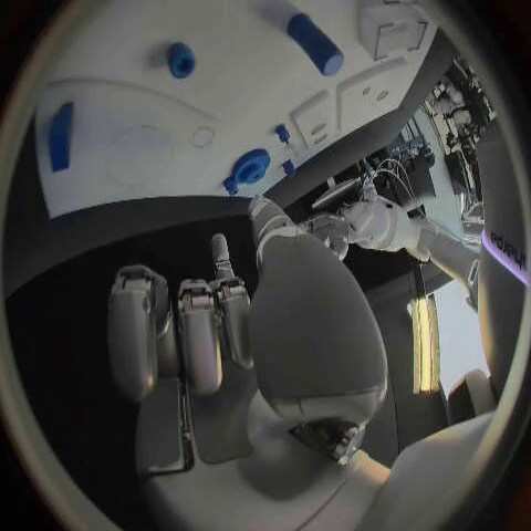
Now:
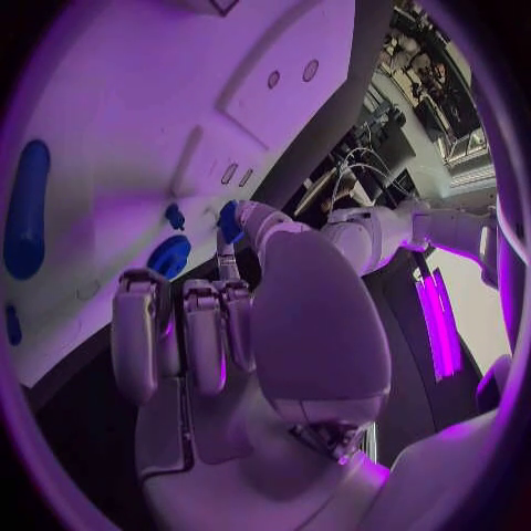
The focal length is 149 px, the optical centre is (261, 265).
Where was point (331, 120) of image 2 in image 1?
[377, 131]
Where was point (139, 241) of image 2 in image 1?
[253, 134]
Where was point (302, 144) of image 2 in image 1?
[353, 139]
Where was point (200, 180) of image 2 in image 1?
[307, 122]
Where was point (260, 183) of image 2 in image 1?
[319, 151]
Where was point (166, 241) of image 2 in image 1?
[259, 150]
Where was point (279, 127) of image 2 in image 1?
[351, 118]
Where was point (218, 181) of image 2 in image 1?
[310, 130]
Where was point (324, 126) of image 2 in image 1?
[371, 134]
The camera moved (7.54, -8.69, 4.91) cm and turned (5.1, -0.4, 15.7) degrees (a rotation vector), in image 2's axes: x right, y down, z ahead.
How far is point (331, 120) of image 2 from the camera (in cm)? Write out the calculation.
Match in image 1: (377, 131)
Lens distortion: too large to triangulate
Depth by eye ≈ 23.5 cm
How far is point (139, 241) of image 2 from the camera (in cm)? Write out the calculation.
Match in image 1: (253, 134)
Lens distortion: too large to triangulate
Depth by eye ≈ 11.3 cm
